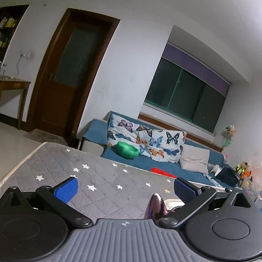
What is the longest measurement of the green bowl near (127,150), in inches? 10.6 in
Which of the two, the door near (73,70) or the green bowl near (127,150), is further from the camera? the door
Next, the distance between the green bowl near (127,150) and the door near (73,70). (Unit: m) 1.587 m
